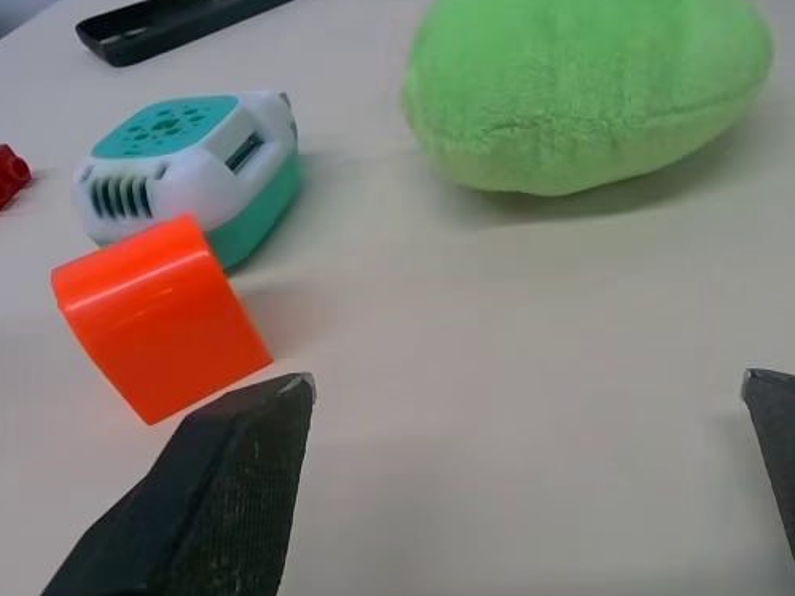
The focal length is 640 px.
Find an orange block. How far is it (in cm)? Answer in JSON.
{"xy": [161, 317], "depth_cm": 13.7}
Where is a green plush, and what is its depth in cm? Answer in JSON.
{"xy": [590, 62], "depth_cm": 14.4}
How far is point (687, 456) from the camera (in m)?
0.114
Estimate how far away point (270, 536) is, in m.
0.080
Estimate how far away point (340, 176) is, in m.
0.219
